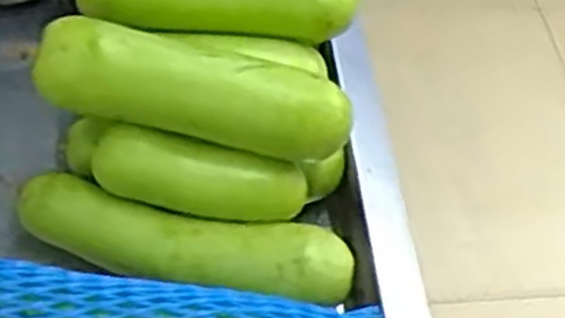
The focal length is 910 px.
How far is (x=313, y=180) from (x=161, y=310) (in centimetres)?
29.7

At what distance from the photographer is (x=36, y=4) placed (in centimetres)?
95.2

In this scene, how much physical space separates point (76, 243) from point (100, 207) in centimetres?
3.3

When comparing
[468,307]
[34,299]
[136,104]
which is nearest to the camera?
[34,299]

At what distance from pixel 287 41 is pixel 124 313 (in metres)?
0.348

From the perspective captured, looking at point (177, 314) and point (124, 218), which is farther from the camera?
point (124, 218)

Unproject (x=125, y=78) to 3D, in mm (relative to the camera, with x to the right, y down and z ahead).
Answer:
(-111, -57, 649)

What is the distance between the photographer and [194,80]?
0.656m

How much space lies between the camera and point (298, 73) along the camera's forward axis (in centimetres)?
68.2

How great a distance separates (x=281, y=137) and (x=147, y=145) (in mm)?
101

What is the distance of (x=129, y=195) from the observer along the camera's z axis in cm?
70.2

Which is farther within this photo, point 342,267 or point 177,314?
point 342,267

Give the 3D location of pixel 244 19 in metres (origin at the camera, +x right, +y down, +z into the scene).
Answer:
(-0.030, -0.112, 0.735)

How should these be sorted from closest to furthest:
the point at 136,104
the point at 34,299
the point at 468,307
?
the point at 34,299 → the point at 136,104 → the point at 468,307

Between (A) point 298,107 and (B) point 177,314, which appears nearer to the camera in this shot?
(B) point 177,314

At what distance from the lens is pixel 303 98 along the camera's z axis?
674 mm

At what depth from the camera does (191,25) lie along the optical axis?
2.398ft

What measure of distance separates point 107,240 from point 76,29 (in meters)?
0.161

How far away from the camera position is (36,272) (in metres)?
0.481

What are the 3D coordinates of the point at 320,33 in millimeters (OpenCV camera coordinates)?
(31, -102, 744)

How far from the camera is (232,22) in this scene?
2.409ft

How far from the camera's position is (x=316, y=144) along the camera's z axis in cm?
68.7

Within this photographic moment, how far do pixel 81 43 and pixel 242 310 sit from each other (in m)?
0.250
